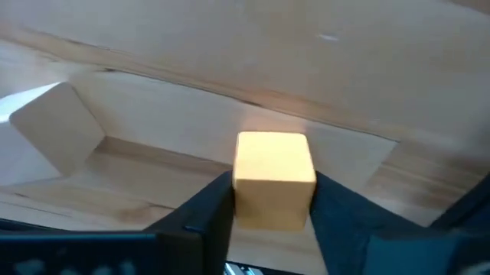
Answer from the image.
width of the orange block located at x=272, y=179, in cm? ~3.0 cm.
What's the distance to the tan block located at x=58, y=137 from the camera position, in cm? ~9.3 cm.
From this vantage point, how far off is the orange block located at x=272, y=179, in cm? ~8.8 cm.
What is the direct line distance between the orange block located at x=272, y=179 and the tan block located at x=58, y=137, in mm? ~82 mm.
